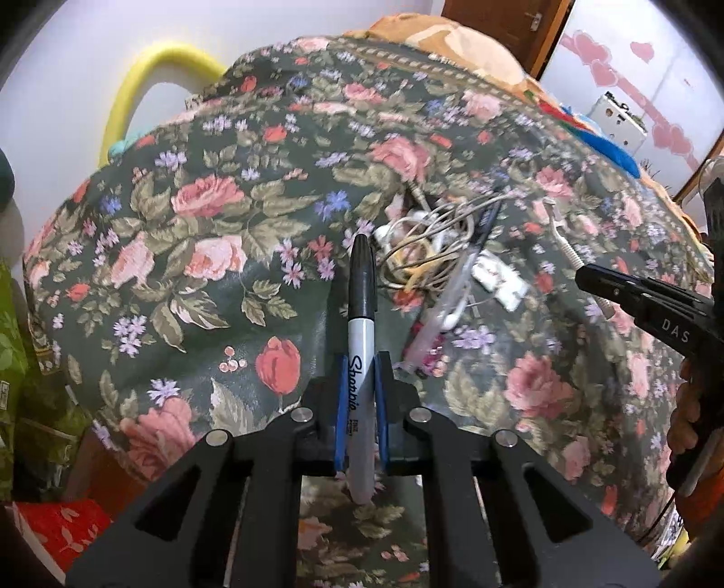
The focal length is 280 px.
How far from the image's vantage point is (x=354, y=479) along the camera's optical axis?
0.334ft

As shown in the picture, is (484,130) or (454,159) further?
(484,130)

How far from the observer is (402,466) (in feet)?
0.21

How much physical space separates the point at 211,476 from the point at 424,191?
0.23 metres

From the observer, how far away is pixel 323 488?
11.1 cm

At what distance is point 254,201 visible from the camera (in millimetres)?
160

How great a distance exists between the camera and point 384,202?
0.19m

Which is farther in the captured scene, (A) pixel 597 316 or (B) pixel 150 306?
(A) pixel 597 316

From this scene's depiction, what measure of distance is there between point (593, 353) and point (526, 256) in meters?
0.10

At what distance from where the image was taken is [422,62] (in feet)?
1.03

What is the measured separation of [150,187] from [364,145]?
18.4 cm

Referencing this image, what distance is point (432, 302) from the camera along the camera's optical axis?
171 millimetres

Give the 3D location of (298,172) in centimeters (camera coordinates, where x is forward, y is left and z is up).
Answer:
(19.4, 4.9, 9.0)

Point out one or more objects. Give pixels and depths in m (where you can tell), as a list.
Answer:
- clear pen (435, 317)
- white packet (498, 281): 0.186 m
- black-capped Sharpie marker (361, 317): 0.127 m
- yellow foam hoop (132, 88)
- razor (564, 240): 0.181 m
- floral bedcover (204, 235): 0.138 m

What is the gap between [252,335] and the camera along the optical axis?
12.8cm

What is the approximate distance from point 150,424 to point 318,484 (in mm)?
84

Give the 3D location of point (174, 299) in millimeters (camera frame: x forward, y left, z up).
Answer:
(112, 91, -4)

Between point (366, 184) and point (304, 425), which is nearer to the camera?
point (304, 425)
